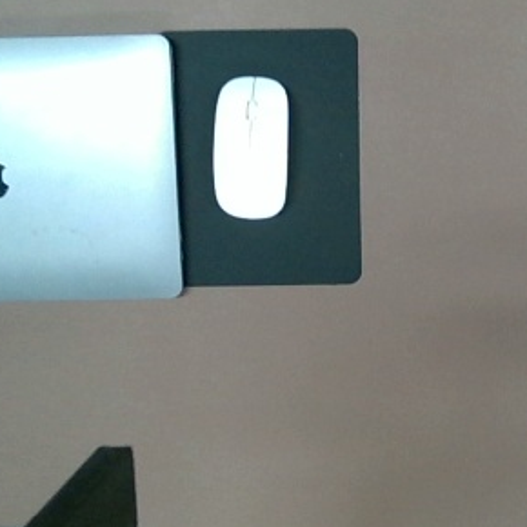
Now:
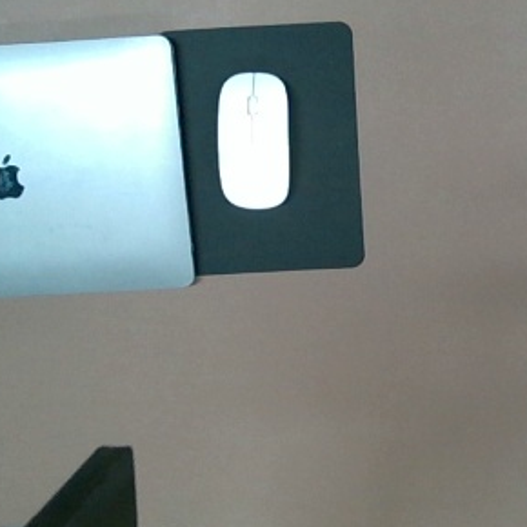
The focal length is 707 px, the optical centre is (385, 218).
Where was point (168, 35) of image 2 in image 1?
[167, 35]
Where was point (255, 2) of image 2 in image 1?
[259, 5]
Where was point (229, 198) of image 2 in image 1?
[223, 207]
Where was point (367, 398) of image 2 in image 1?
[359, 423]
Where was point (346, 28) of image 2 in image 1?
[351, 35]
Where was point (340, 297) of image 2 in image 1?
[335, 314]
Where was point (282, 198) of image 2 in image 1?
[278, 209]
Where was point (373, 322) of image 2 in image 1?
[368, 342]
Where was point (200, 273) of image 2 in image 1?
[189, 284]
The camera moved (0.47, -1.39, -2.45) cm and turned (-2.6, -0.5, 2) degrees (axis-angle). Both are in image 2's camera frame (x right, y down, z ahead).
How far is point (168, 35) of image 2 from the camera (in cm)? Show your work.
Same point in image 1: (167, 35)
Lens distortion: small
With the camera's turn undone = (167, 35) rotated by (2.6, 0.5, -2) degrees = (164, 9)
Shift in y = 9 − 35 = -26 px
Pixels from centre = 9 − 218 = -209 px
Depth = (focal length × move down − pixels from centre × move ahead) ÷ shift = (707 × (-1.39) − (-209) × (-2.45)) ÷ (-26) = (-982.73 − 512.05) ÷ (-26) = -1494.78 ÷ (-26) = 57.5 cm
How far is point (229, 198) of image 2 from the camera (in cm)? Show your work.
Same point in image 1: (223, 207)
Lens distortion: small
With the camera's turn undone = (223, 207) rotated by (2.6, 0.5, -2) degrees = (228, 180)
Shift in y = 180 − 198 = -18 px
Pixels from centre = 180 − 218 = -38 px
Depth = (focal length × move down − pixels from centre × move ahead) ÷ shift = (707 × (-1.39) − (-38) × (-2.45)) ÷ (-18) = (-982.73 − 93.1) ÷ (-18) = -1075.83 ÷ (-18) = 59.8 cm
